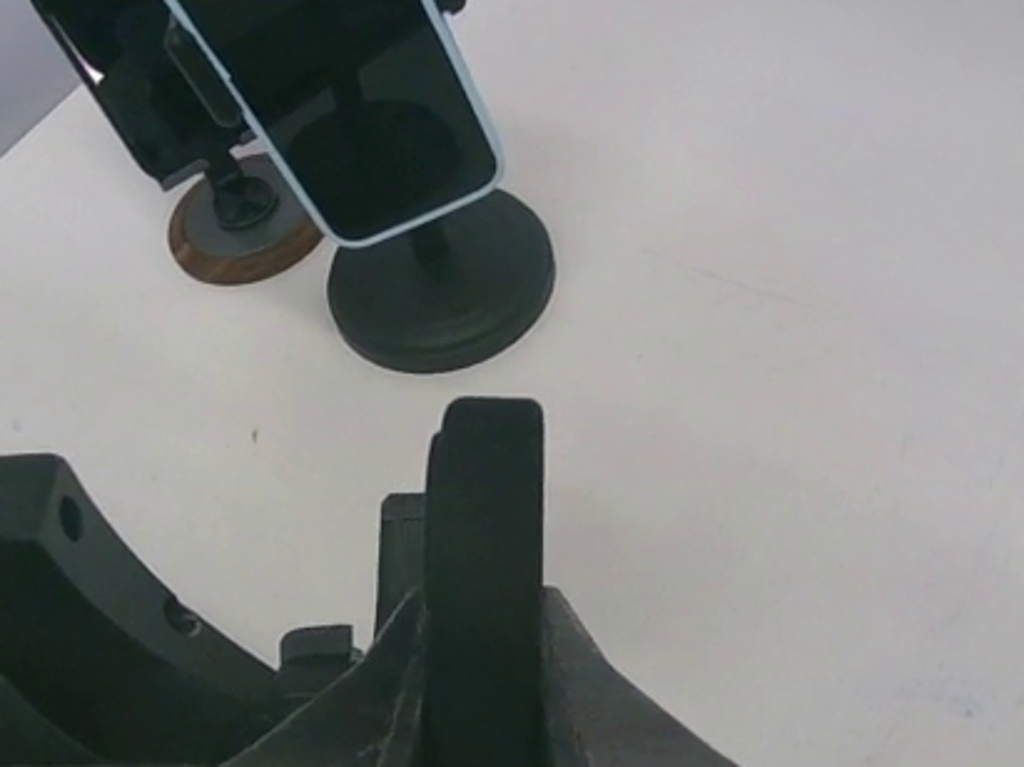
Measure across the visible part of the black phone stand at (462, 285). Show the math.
True size ≈ 10.7 cm
Edge pixels: (341, 331), (551, 253)
Apparent size = √((551 − 341)² + (331 − 253)²) = 224 px
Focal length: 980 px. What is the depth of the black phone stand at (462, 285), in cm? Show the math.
Distance from the camera = focal length × true size ÷ apparent size = 980 × 10.7 ÷ 224 = 46.8 cm
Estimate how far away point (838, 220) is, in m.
0.462
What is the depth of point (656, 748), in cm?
8.6
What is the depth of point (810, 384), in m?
0.417
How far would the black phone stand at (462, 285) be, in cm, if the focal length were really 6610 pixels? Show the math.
Distance from the camera = focal length × true size ÷ apparent size = 6610 × 10.7 ÷ 224 = 315.7 cm
